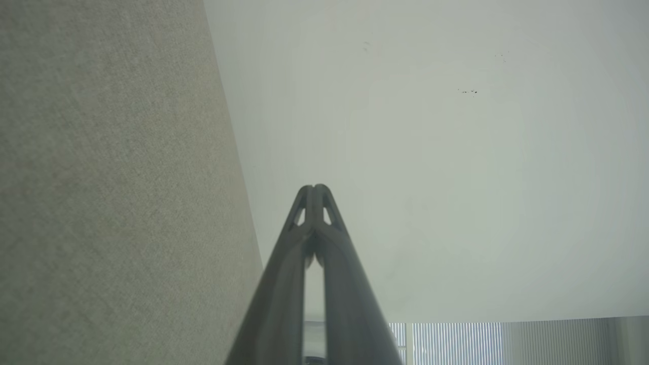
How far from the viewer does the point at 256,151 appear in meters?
0.65

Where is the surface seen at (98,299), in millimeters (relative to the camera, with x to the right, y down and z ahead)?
(-137, 76, 145)

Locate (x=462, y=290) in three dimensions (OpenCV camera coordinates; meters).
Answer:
(0.486, 0.405, 0.846)

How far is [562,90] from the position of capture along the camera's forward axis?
1.740ft

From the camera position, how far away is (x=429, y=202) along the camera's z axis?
27.04 inches

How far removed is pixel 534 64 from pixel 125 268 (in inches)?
29.48

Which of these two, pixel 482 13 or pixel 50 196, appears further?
pixel 482 13

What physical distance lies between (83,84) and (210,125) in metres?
0.15

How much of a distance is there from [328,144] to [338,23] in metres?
0.26

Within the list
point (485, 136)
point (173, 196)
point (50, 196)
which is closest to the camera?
point (50, 196)

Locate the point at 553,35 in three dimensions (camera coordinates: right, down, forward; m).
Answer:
(0.474, -0.286, 0.478)

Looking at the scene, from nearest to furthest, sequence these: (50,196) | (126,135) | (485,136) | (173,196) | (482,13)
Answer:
1. (50,196)
2. (126,135)
3. (173,196)
4. (482,13)
5. (485,136)

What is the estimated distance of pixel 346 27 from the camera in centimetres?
49.8

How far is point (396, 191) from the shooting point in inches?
26.60

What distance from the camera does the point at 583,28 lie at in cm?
46.2

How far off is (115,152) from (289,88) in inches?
18.12

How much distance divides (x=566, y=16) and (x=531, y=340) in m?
1.23

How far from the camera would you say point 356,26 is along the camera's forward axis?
1.625ft

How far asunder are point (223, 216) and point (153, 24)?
0.21 m

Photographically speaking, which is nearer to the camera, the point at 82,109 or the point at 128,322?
the point at 82,109

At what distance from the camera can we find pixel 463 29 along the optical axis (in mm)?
489

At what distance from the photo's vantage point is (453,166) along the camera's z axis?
25.07 inches
